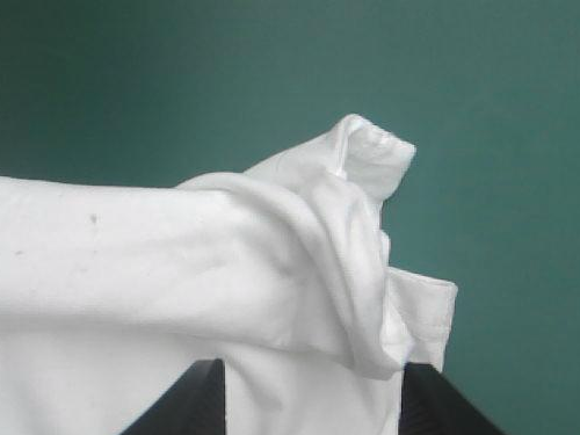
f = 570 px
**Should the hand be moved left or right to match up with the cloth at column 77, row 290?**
For the cloth at column 77, row 290, it's left.

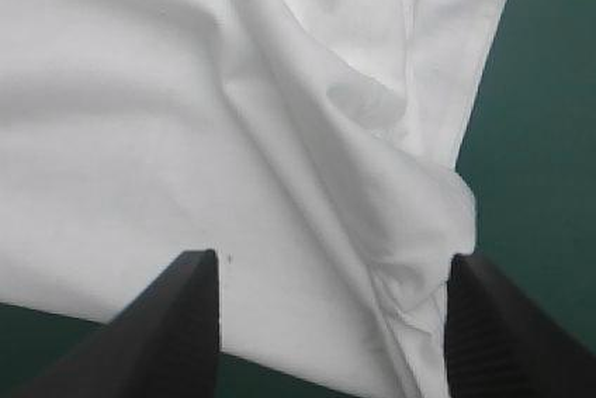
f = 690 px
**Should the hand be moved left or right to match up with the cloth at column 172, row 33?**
For the cloth at column 172, row 33, it's left.

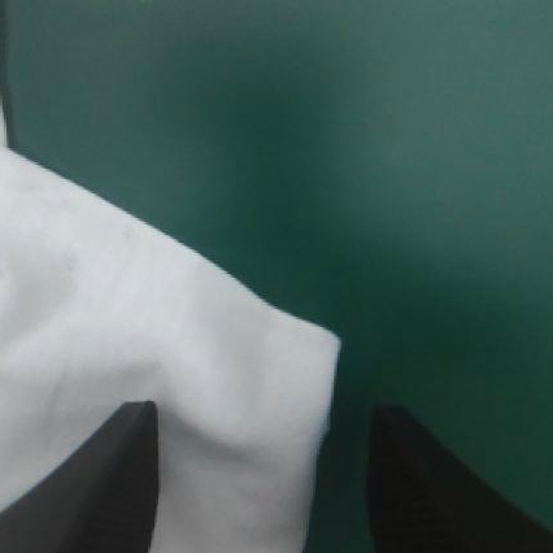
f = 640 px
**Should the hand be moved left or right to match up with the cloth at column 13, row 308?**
For the cloth at column 13, row 308, it's left.

